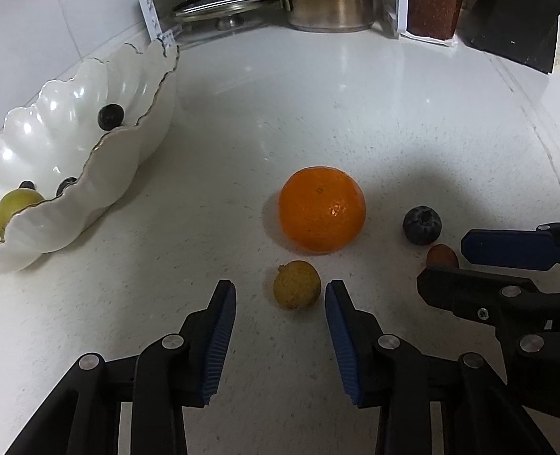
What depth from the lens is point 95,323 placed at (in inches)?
5.60

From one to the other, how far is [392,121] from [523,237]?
0.492 feet

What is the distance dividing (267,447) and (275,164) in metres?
0.172

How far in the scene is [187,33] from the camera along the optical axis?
447 mm

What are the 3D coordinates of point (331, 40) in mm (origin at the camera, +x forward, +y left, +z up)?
(340, -72, 261)

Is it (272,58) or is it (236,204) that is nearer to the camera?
(236,204)

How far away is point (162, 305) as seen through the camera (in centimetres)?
14.6

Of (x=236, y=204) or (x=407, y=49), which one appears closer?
(x=236, y=204)

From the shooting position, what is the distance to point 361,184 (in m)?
0.180

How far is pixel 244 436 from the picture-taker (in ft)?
0.344

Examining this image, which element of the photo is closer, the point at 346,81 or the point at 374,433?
the point at 374,433

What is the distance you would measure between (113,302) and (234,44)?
390 millimetres

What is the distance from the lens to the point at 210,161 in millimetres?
210

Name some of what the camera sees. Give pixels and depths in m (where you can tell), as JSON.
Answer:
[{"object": "scalloped white bowl", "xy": [127, 148], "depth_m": 0.148}, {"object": "orange", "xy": [321, 209], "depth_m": 0.133}, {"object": "white counter", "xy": [377, 119], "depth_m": 0.218}, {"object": "green fruit", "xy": [16, 206]}, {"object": "small yellow fruit", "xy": [297, 285], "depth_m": 0.128}]

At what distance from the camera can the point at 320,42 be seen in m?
0.338

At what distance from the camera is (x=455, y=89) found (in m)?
0.243

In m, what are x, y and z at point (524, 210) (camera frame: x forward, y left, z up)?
(0.150, -0.172, 0.010)

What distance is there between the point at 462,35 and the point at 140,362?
57.9 centimetres
